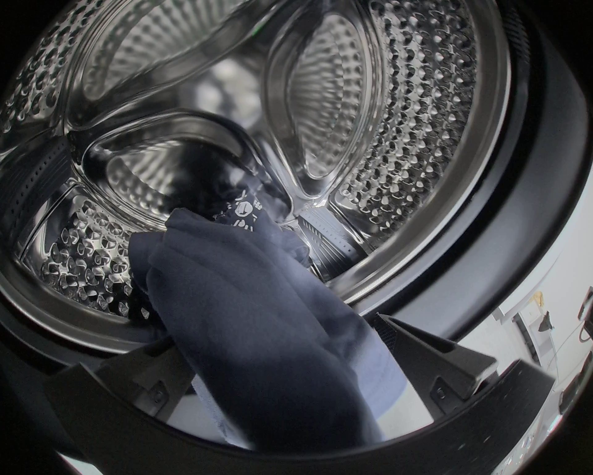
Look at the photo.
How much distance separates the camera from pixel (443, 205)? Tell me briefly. I'd say 10.6 cm.
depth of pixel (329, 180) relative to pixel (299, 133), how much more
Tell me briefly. Looks like 10.0 cm.
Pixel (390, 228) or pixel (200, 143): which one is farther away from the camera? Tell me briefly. Pixel (390, 228) is further.
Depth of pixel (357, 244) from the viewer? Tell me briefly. 23.0 cm.
